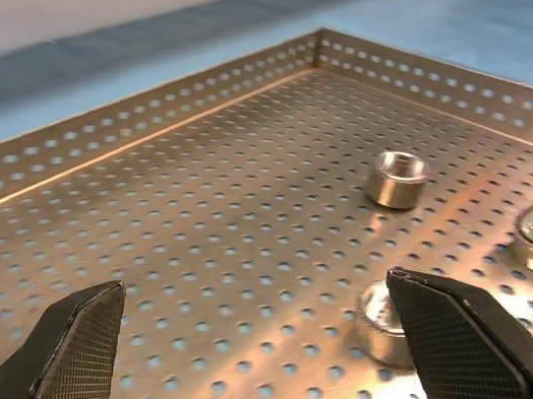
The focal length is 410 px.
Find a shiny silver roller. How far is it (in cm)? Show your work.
Position in the image: (399, 175)
Edges: (371, 170), (422, 189)
Size in the image = √((422 - 371)² + (189 - 170)²) = 54 px
Physical size ≈ 3.4 cm
Distance from the camera = focal length × physical size / size in the image = 410 × 3.4 / 54 = 25.8 cm
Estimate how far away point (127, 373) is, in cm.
18.5
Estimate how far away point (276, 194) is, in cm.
28.1
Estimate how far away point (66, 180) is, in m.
0.292
